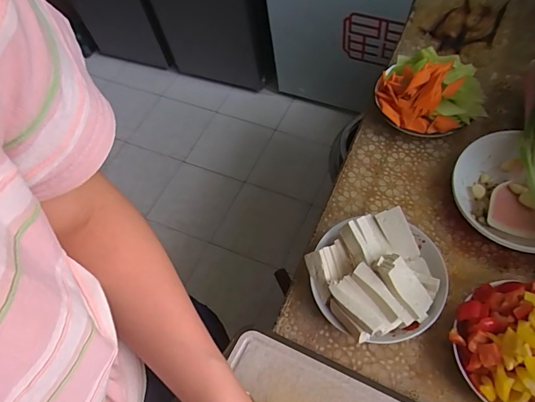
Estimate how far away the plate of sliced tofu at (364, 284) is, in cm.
51.9
